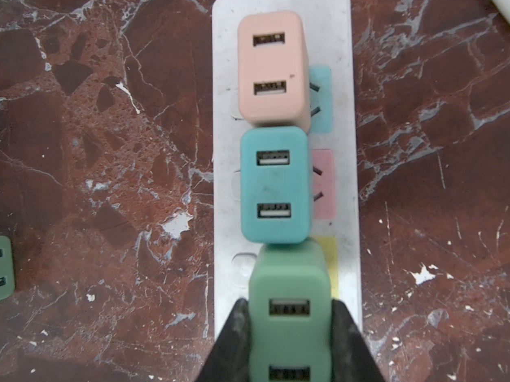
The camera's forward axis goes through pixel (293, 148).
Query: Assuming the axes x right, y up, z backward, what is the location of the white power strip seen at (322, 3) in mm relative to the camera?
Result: [20, 77, -149]
